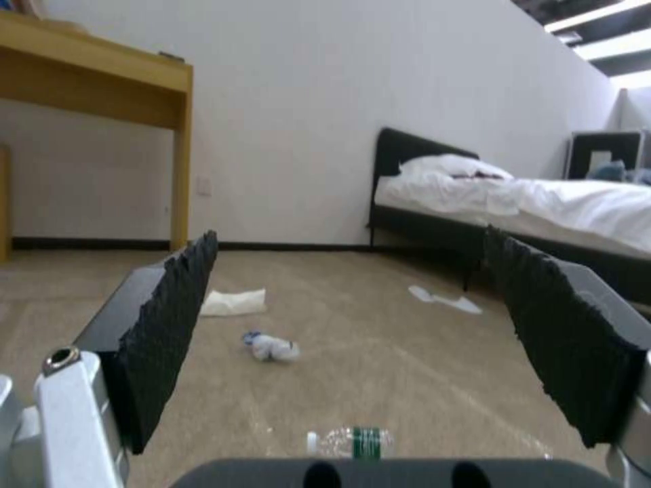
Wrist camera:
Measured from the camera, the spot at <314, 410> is 2.7 feet away.
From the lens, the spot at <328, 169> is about 8.6 feet away.
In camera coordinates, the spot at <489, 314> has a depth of 5.5 feet.
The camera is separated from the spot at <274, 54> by 7.5 feet.
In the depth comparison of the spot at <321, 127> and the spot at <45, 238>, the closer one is the spot at <45, 238>.
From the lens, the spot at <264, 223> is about 7.8 feet away.
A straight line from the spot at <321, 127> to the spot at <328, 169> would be 0.8 feet long.
